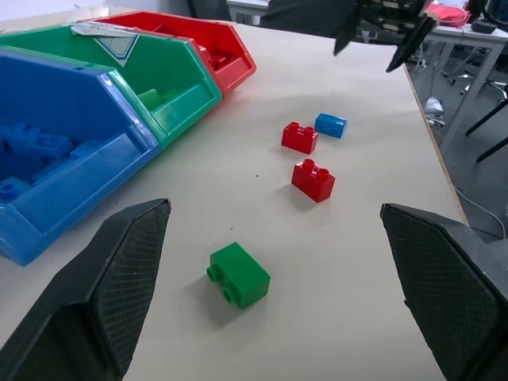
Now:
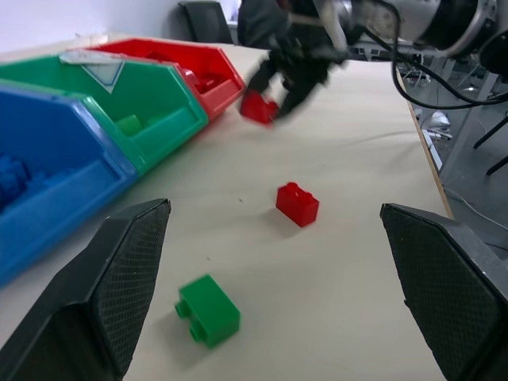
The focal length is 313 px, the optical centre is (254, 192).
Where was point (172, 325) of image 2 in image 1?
[204, 287]
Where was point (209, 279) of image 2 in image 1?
[237, 246]
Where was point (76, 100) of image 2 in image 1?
[102, 72]
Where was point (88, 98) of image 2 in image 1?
[112, 71]
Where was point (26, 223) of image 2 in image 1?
[64, 190]
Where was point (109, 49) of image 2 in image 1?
[118, 22]
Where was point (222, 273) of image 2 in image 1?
[247, 242]
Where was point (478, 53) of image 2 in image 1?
moved
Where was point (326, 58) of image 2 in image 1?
moved
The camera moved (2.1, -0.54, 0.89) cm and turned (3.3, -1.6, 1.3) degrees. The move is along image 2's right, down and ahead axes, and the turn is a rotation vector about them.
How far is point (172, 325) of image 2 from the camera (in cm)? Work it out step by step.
Match in image 1: (204, 287)
Lens distortion: small
With the camera's turn undone = (204, 287) rotated by (-3.3, 1.6, -1.3) degrees = (214, 308)
Disparity in x = 214 - 172 = 42 px
Pixels from centre = 214 - 254 = -40 px
Depth = (focal length * move right - pixels from centre * move ahead) / disparity = (313 * 2.1 - (-40) * 0.89) / 42 = (657.3 - (-35.6)) / 42 = 692.9 / 42 = 16.5 cm
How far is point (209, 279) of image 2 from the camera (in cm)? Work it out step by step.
Match in image 1: (237, 246)
Lens distortion: small
With the camera's turn undone = (237, 246) rotated by (-3.3, 1.6, -1.3) degrees = (247, 265)
Disparity in x = 247 - 209 = 38 px
Pixels from centre = 247 - 254 = -7 px
Depth = (focal length * move right - pixels from centre * move ahead) / disparity = (313 * 2.1 - (-7) * 0.89) / 38 = (657.3 - (-6.23)) / 38 = 663.53 / 38 = 17.5 cm
